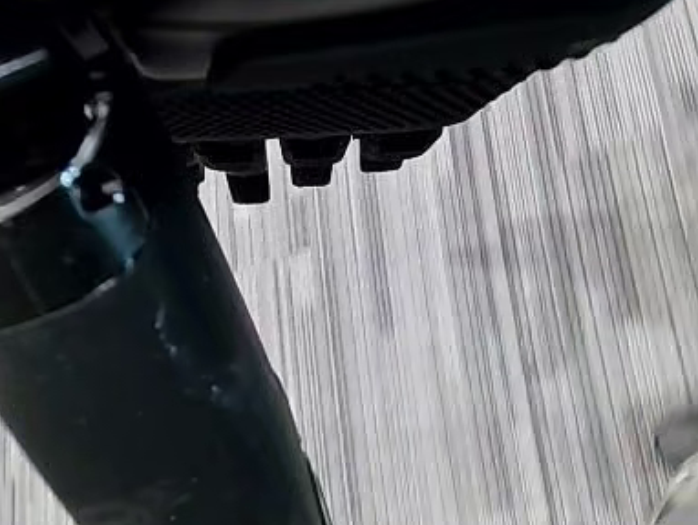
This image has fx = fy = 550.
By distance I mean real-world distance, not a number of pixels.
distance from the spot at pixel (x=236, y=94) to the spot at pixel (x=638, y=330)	632mm
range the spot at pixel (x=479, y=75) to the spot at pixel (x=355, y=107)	15mm
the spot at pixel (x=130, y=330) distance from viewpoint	60mm
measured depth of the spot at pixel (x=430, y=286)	719mm
